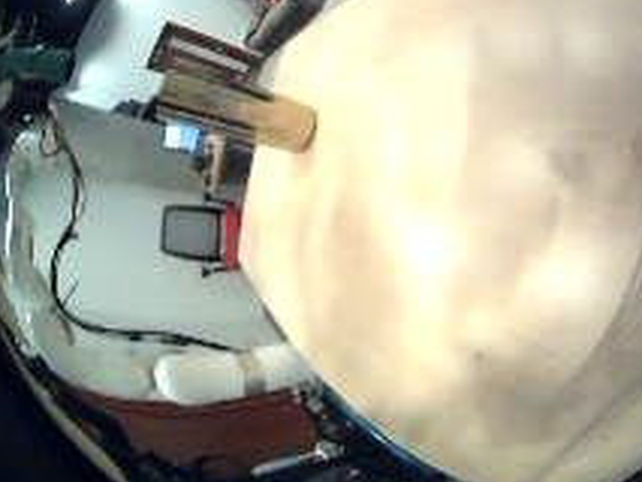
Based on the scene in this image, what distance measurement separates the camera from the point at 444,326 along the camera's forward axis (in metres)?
0.215

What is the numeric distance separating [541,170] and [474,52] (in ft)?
0.487

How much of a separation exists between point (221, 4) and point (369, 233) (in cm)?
463.4

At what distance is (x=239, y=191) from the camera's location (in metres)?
2.634

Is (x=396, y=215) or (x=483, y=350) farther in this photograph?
(x=396, y=215)

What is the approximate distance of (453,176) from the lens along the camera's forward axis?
0.629 feet

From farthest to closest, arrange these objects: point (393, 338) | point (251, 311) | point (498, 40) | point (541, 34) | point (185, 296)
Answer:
point (251, 311)
point (185, 296)
point (393, 338)
point (498, 40)
point (541, 34)

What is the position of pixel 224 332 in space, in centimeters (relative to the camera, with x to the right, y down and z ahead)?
(-82.4, 81.5, 194.4)

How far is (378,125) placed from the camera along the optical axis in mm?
270

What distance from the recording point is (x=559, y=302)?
12.4cm

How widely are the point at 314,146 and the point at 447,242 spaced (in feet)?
0.991

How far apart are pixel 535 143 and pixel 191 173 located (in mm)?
2724

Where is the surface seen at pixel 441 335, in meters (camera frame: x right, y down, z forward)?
(0.116, 0.107, 0.218)

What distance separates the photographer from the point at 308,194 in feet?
1.372

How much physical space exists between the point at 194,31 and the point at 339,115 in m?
4.006

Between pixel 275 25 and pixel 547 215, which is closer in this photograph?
pixel 547 215

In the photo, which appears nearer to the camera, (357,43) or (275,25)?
(357,43)

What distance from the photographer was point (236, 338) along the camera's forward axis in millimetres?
1964

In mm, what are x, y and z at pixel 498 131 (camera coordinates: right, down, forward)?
(161, -89, 146)

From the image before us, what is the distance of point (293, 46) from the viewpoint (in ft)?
1.749

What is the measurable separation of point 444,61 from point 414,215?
0.614ft

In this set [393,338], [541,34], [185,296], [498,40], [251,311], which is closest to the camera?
[541,34]

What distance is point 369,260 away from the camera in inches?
11.74
